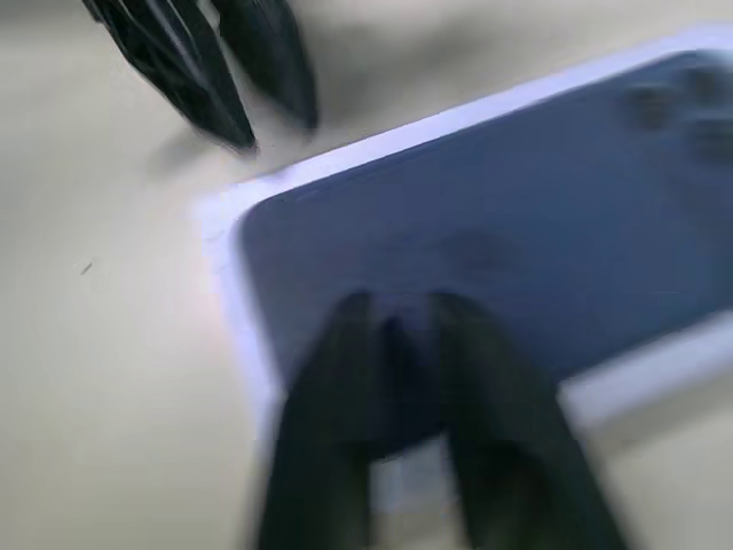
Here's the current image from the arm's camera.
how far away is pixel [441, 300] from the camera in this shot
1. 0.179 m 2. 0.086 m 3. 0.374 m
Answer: 2.
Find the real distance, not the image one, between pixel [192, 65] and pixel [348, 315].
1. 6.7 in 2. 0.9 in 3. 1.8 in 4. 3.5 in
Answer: 4.
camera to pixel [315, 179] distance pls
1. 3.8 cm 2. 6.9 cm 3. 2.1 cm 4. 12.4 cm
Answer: 4.
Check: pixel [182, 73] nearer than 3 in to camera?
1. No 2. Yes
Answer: 1.
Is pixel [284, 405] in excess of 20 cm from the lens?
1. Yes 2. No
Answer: 2.
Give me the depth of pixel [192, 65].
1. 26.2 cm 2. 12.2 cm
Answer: 2.
